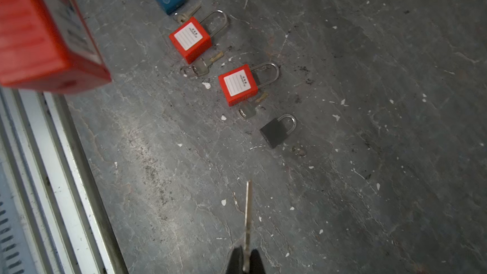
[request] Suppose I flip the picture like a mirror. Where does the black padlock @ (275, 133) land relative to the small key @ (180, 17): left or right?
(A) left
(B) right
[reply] A
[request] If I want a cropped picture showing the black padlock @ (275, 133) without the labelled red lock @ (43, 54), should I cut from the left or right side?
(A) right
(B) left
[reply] B
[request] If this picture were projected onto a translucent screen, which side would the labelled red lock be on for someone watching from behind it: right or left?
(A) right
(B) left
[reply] A
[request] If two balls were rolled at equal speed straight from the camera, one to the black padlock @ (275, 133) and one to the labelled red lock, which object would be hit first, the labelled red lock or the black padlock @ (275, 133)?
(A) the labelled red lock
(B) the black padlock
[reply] A
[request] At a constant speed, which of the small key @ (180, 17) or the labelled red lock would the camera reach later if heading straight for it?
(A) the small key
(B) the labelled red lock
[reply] A
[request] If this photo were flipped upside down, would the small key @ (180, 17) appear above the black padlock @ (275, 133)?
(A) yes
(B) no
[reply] B
